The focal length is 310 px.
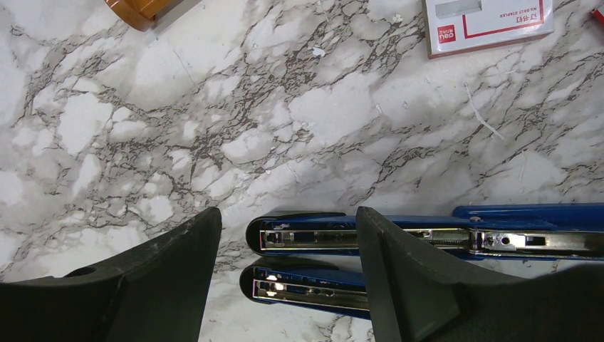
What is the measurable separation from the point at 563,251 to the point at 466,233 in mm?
54

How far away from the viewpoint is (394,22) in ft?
0.663

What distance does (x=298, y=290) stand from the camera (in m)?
0.205

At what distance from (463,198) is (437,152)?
35 millimetres

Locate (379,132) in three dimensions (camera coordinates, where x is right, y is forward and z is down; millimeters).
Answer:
(51, 211, -28)

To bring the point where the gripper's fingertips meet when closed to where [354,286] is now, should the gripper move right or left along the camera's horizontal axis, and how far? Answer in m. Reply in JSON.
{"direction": "right", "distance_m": 0.039}

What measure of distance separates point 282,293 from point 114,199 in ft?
0.531

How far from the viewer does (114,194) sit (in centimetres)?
25.4

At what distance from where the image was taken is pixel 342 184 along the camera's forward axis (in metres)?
0.218

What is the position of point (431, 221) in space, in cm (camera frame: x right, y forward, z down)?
(7.8, 18.8, 2.9)

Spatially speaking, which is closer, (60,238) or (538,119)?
(538,119)

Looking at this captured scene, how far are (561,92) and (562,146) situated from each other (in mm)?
33

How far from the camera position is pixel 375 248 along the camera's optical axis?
112mm

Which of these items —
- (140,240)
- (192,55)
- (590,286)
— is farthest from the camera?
(140,240)

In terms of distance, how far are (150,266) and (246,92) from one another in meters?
0.168

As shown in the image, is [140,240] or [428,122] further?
[140,240]

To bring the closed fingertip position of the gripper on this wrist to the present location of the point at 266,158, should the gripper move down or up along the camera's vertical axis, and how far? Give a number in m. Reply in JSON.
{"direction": "up", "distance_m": 0.030}

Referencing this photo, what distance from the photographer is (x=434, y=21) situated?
0.188 meters

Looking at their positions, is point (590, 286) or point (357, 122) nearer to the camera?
point (590, 286)

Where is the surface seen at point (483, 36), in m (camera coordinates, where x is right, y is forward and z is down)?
(0.108, 0.184, -0.083)

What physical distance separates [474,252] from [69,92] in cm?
32.3

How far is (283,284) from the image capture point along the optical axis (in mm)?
207

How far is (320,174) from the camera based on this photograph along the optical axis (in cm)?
22.1

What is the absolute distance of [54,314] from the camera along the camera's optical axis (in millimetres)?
50

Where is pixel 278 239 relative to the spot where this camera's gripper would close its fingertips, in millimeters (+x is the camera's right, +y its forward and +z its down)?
(-10, 51, 23)

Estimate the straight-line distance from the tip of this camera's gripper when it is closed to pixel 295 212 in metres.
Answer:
0.077

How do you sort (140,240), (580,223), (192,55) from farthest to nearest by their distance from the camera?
(140,240)
(192,55)
(580,223)
